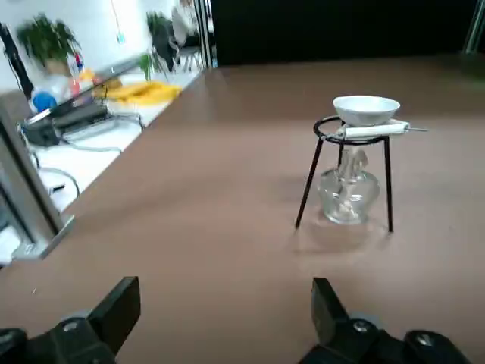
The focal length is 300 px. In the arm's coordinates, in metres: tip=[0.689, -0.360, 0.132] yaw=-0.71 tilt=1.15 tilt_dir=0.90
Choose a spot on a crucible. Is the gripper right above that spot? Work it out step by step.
Crucible: at (365, 109)
Spot straight below the gripper: below the picture
Gap right in the picture ≈ 0.133 m
Gap up in the picture ≈ 0.188 m
Picture right, in the arm's axes = (cos(yaw), sin(yaw)) = (cos(-0.71), sin(-0.71)) = (0.758, -0.652)
Picture up, in the arm's axes = (-sin(yaw), cos(yaw)) = (0.652, 0.758)
Move = gap right × picture right + gap up × picture up = 0.133 × (0.758, -0.652) + 0.188 × (0.652, 0.758) = (0.223, 0.056) m
Target = tip + move = (0.689, -0.360) + (0.223, 0.056) = (0.912, -0.304) m
Length of the move = √(0.223² + 0.056²) = 0.230 m
Lined up (within 0.02 m)? 0.230 ≥ 0.02, so no
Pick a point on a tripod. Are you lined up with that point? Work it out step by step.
Tripod: at (388, 182)
Spot straight below the gripper: below the picture
Gap right in the picture ≈ 0.176 m
Gap up in the picture ≈ 0.202 m
Picture right, in the arm's axes = (cos(yaw), sin(yaw)) = (cos(-0.71), sin(-0.71)) = (0.758, -0.652)
Picture up, in the arm's axes = (-sin(yaw), cos(yaw)) = (0.652, 0.758)
Move = gap right × picture right + gap up × picture up = 0.176 × (0.758, -0.652) + 0.202 × (0.652, 0.758) = (0.265, 0.038) m
Target = tip + move = (0.689, -0.360) + (0.265, 0.038) = (0.954, -0.322) m
Length of the move = √(0.265² + 0.038²) = 0.268 m
Lined up (within 0.02 m)? 0.268 ≥ 0.02, so no
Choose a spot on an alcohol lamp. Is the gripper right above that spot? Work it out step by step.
Alcohol lamp: at (348, 196)
Spot straight below the gripper: below the picture
Gap right in the picture ≈ 0.131 m
Gap up in the picture ≈ 0.209 m
Picture right, in the arm's axes = (cos(yaw), sin(yaw)) = (cos(-0.71), sin(-0.71)) = (0.758, -0.652)
Picture up, in the arm's axes = (-sin(yaw), cos(yaw)) = (0.652, 0.758)
Move = gap right × picture right + gap up × picture up = 0.131 × (0.758, -0.652) + 0.209 × (0.652, 0.758) = (0.236, 0.073) m
Target = tip + move = (0.689, -0.360) + (0.236, 0.073) = (0.925, -0.287) m
Length of the move = √(0.236² + 0.073²) = 0.247 m
Lined up (within 0.02 m)? 0.247 ≥ 0.02, so no
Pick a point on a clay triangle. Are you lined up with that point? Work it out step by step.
Clay triangle: at (373, 132)
Spot straight below the gripper: below the picture
Gap right in the picture ≈ 0.140 m
Gap up in the picture ≈ 0.177 m
Picture right, in the arm's axes = (cos(yaw), sin(yaw)) = (cos(-0.71), sin(-0.71)) = (0.758, -0.652)
Picture up, in the arm's axes = (-sin(yaw), cos(yaw)) = (0.652, 0.758)
Move = gap right × picture right + gap up × picture up = 0.140 × (0.758, -0.652) + 0.177 × (0.652, 0.758) = (0.222, 0.043) m
Target = tip + move = (0.689, -0.360) + (0.222, 0.043) = (0.911, -0.317) m
Length of the move = √(0.222² + 0.043²) = 0.226 m
Lined up (within 0.02 m)? 0.226 ≥ 0.02, so no
